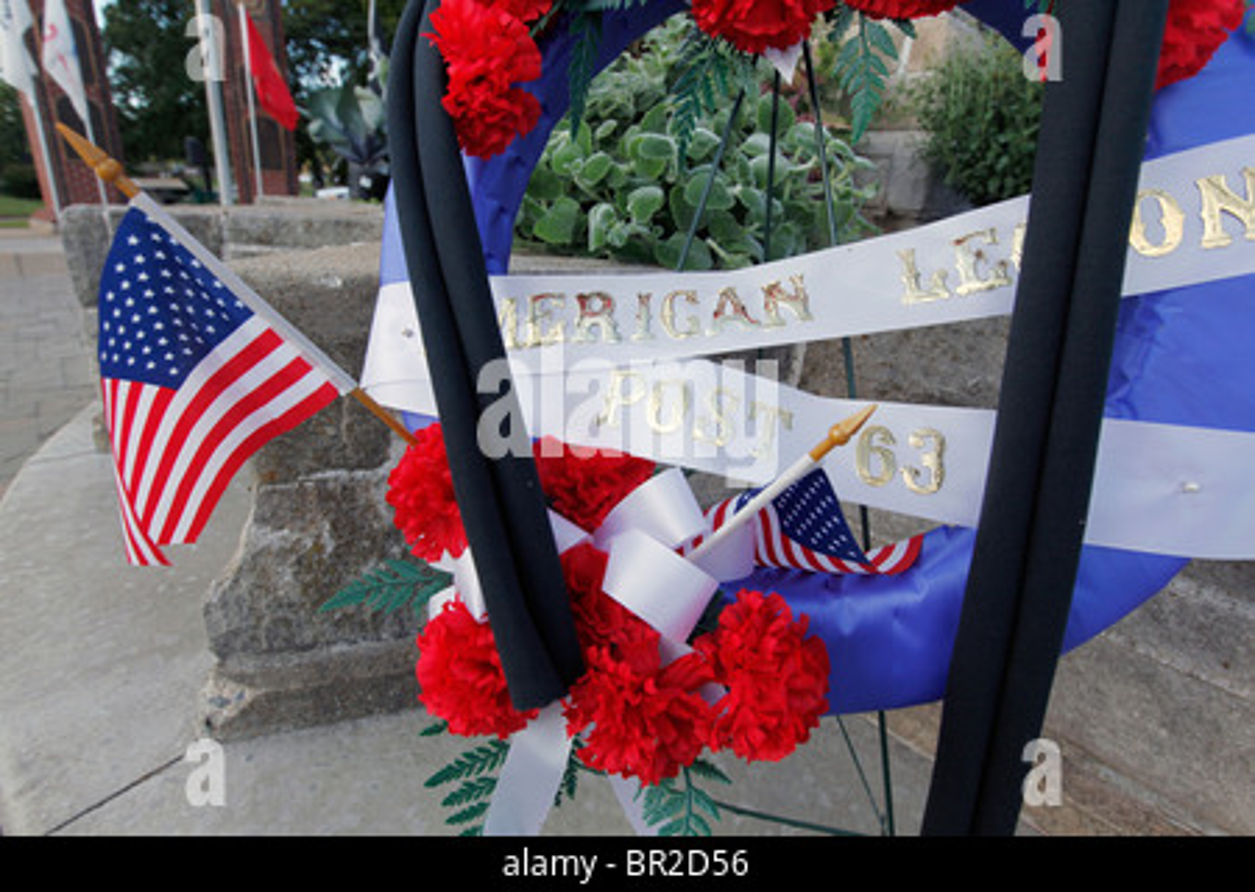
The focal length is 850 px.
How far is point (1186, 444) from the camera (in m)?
0.491
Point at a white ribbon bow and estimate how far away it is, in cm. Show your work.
Position in the image: (634, 589)
Edges: (489, 834), (690, 489)
Size in the image = √((690 - 489)² + (834 - 489)²) = 399 px
Actual size ≈ 25.5 cm
Distance from the camera = focal length × actual size / size in the image = 850 × 25.5 / 399 = 54.3 cm
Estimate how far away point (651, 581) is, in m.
0.516
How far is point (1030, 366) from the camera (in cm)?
45.1
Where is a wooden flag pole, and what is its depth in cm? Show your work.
Position in the image: (135, 190)
Edges: (59, 124), (414, 441)
Size in the image = √((414 - 59)² + (441 - 124)²) = 476 px
Actual size ≈ 29.1 cm
Distance from the camera = focal length × actual size / size in the image = 850 × 29.1 / 476 = 52.0 cm
